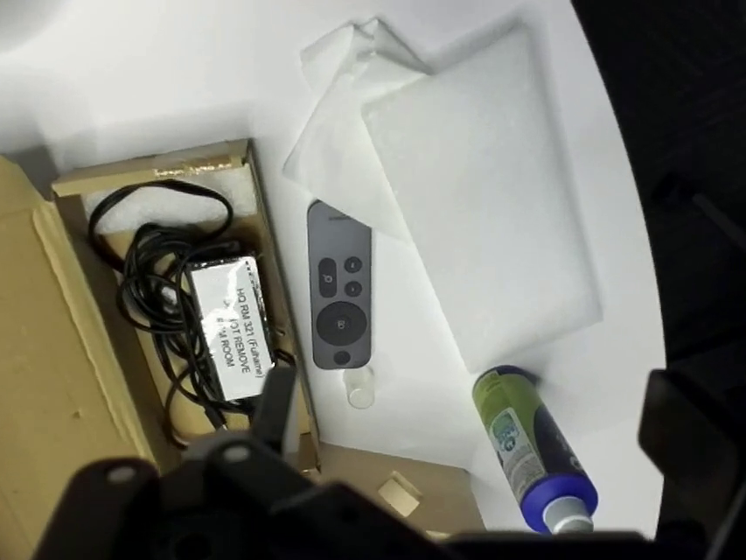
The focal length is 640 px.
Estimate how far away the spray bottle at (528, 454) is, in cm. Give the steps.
True size: about 4.8 cm
Endpoints: (501, 467), (564, 438)
Apparent size = sqrt((564 - 501)^2 + (467 - 438)^2) = 69 px
Distance = focal length * true size / apparent size = 640 * 4.8 / 69 = 44.5 cm
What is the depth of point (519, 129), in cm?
43.5
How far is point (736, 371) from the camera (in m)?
1.422
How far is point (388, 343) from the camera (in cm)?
51.2
